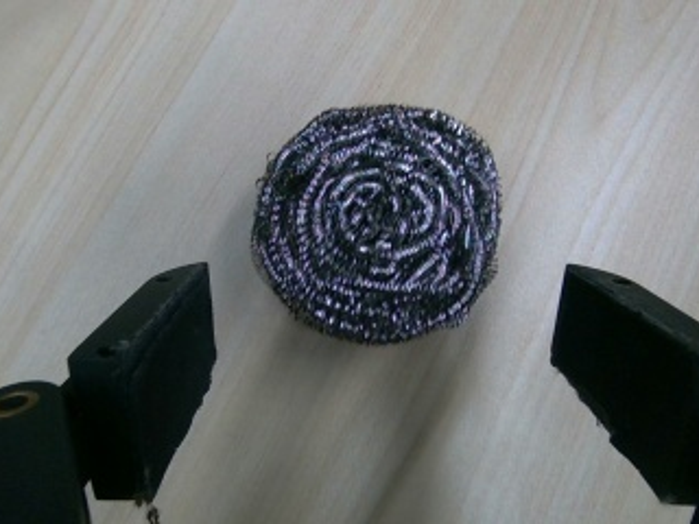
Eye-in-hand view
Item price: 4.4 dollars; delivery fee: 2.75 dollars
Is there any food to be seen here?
No, there isn't.
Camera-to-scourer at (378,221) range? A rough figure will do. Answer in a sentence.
It's roughly 100 mm from the lens.
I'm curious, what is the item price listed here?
The item price is 4.4 dollars.
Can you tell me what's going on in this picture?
A round, coiled metal scourer sits on a pale wood-grain surface, with two black gripper jaws reaching in from either side.
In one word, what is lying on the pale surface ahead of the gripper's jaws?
Scourer
